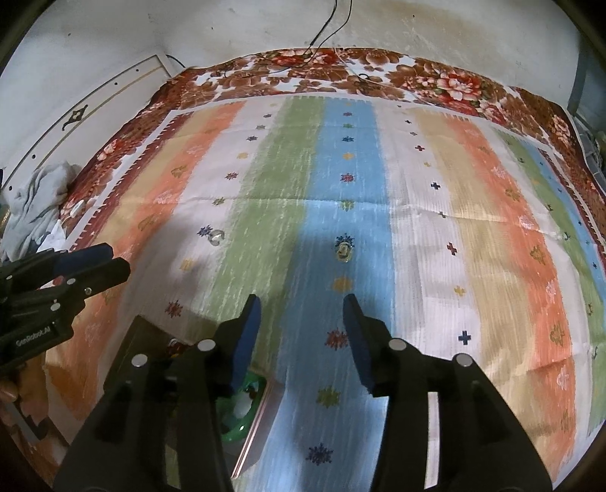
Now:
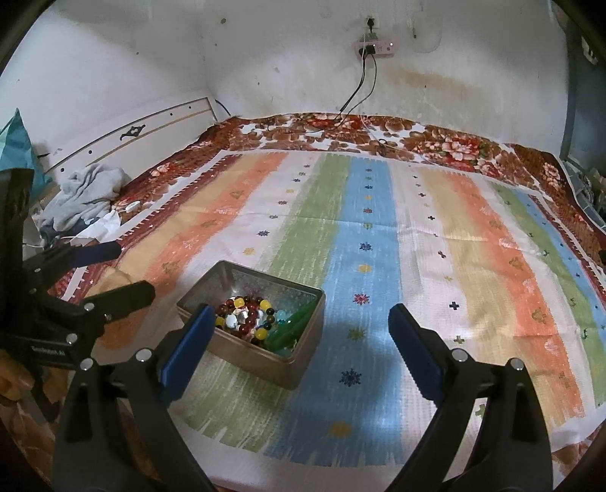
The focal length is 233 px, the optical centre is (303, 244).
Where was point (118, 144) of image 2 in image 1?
[61, 135]
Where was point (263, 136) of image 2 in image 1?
[219, 85]
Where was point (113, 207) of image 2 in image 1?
[62, 212]
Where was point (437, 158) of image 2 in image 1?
[432, 96]
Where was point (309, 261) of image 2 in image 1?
[263, 276]
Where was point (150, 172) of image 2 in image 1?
[98, 156]
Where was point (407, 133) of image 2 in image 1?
[394, 66]
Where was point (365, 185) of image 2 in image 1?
[343, 137]
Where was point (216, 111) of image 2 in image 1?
[168, 67]
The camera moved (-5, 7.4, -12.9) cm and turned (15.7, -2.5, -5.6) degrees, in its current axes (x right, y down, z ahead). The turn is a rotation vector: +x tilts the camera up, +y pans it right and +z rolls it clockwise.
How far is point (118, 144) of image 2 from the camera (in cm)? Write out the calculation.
Match in image 1: (61, 135)
Lens distortion: too large to triangulate
Estimated depth ≈ 69.1 cm
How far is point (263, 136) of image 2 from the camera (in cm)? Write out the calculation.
Match in image 1: (219, 85)
Lens distortion: too large to triangulate
Estimated depth ≈ 96.3 cm
